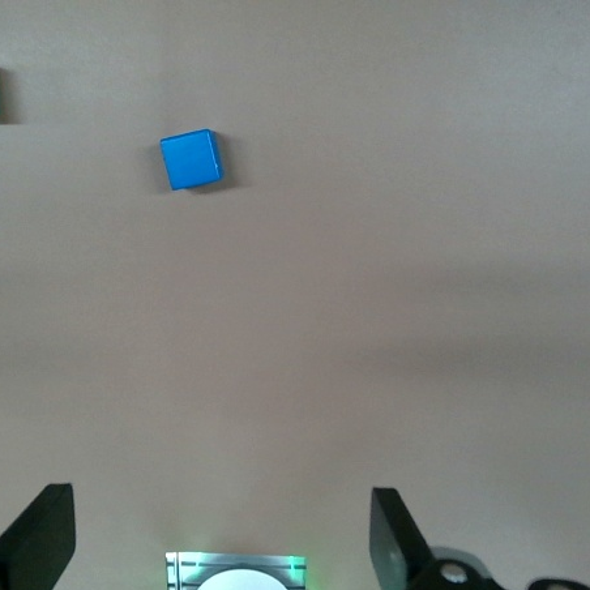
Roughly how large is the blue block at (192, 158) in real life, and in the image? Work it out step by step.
True size: about 5.3 cm
Edge pixels: (166, 165), (218, 152)
Size in pixels = sqrt((218 - 166)^2 + (165 - 152)^2) = 54 px
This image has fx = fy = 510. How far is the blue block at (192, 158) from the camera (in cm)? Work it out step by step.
Depth = focal length * true size / size in pixels = 510 * 5.3 / 54 = 50.1 cm
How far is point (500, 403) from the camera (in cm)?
61.6
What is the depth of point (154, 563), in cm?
70.3
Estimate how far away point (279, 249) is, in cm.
56.4
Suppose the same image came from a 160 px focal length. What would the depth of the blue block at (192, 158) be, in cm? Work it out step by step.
Depth = focal length * true size / size in pixels = 160 * 5.3 / 54 = 15.7 cm
